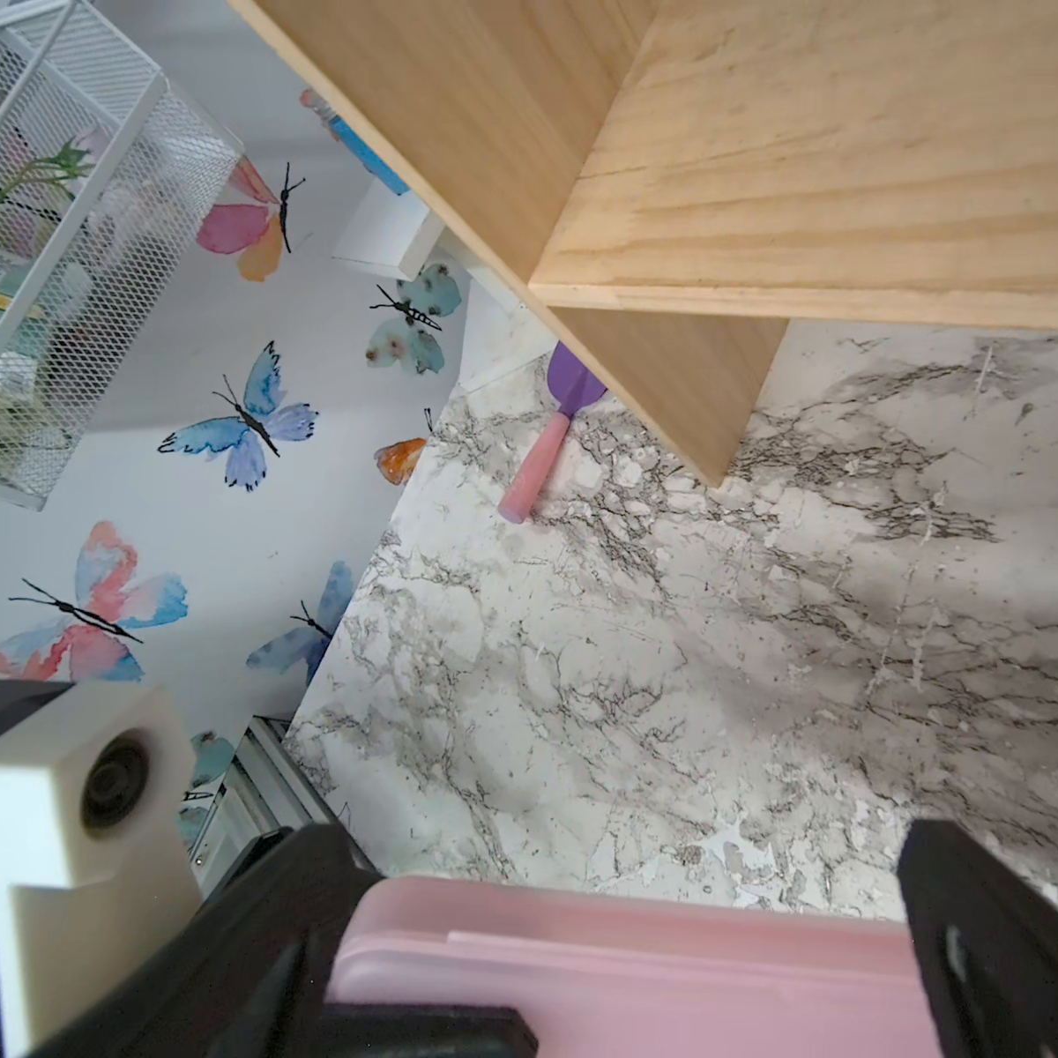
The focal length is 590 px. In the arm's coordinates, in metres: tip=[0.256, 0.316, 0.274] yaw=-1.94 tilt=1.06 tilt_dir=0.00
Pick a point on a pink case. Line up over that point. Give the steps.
Pink case: pixel (647, 979)
Where the gripper would land: (900, 864)
Gap right in the image ≈ -0.016 m
Gap up in the image ≈ -0.020 m
Image right, in the arm's axes = (cos(yaw), sin(yaw)) = (cos(-1.94), sin(-1.94)) = (-0.361, -0.933)
Image up, in the arm's axes = (-sin(yaw), cos(yaw)) = (0.933, -0.361)
Move = gap right × image right + gap up × image up = -0.016 × (-0.361, -0.933) + (-0.020) × (0.933, -0.361) = (-0.013, 0.022) m
Target = tip + move = (0.256, 0.316) + (-0.013, 0.022) = (0.243, 0.338) m
Length of the move = √((-0.013)² + 0.022²) = 0.026 m
Lined up before the move (within 0.02 m)? 0.026 ≥ 0.02, so no
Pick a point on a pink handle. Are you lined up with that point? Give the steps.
Pink handle: pixel (536, 468)
Where the gripper would land: (900, 864)
Gap right in the image ≈ -0.231 m
Gap up in the image ≈ 0.278 m
Image right, in the arm's axes = (cos(yaw), sin(yaw)) = (cos(-1.94), sin(-1.94)) = (-0.361, -0.933)
Image up, in the arm's axes = (-sin(yaw), cos(yaw)) = (0.933, -0.361)
Move = gap right × image right + gap up × image up = -0.231 × (-0.361, -0.933) + 0.278 × (0.933, -0.361) = (0.343, 0.115) m
Target = tip + move = (0.256, 0.316) + (0.343, 0.115) = (0.599, 0.431) m
Length of the move = √(0.343² + 0.115²) = 0.362 m
Lined up (within 0.02 m)? 0.362 ≥ 0.02, so no
